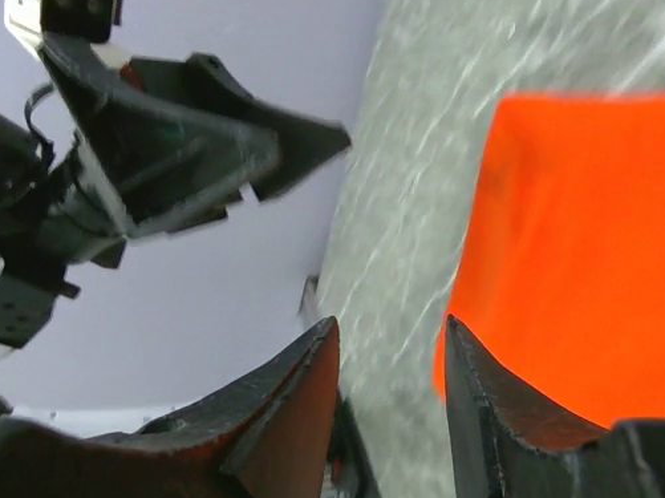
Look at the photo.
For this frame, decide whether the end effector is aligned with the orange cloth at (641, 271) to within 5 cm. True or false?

false

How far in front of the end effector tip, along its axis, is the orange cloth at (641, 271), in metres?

about 0.063 m

